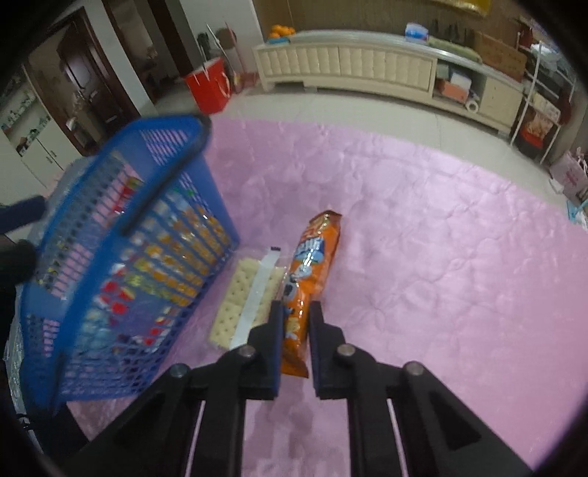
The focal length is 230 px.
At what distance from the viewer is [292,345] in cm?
10.4

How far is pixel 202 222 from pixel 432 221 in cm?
22.4

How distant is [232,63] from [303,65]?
76.8 cm

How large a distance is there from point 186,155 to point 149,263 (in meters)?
0.08

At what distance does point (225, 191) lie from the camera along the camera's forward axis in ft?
0.89

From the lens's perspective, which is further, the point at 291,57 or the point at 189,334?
the point at 291,57

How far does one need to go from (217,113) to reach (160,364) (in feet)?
5.21

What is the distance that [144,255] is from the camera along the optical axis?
12.7 cm

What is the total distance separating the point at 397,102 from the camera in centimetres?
102.9

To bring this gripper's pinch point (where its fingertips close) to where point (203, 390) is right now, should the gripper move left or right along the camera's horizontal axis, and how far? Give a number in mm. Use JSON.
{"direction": "left", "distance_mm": 32}

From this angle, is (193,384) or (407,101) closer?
(193,384)

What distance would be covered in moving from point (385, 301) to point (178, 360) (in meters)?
0.20

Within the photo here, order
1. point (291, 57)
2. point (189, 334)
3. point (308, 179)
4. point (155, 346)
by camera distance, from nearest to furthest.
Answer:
point (155, 346) → point (189, 334) → point (308, 179) → point (291, 57)

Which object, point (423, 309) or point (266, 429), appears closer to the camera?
point (266, 429)

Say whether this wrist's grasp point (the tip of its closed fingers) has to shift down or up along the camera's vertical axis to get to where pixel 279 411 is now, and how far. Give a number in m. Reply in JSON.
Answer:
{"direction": "down", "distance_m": 0.097}

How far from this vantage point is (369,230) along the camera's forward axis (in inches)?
8.39

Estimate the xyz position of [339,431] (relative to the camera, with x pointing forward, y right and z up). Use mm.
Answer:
(133, 35, -147)

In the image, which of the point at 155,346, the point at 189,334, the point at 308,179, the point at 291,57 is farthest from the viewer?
the point at 291,57

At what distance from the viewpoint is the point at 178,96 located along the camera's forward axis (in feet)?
5.92

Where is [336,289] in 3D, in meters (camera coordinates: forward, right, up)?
(0.192, 0.036, -0.036)

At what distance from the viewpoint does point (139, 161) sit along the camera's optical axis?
0.21 m

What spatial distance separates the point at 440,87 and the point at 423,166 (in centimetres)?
122.0

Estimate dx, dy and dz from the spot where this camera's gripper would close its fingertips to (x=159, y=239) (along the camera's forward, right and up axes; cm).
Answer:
(0.7, -9.6, 4.3)

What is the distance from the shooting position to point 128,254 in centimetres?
11.2

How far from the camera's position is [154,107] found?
6.127 feet

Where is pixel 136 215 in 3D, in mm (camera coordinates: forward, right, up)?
(104, -91, 19)

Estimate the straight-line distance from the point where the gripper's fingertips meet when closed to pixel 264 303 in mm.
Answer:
65
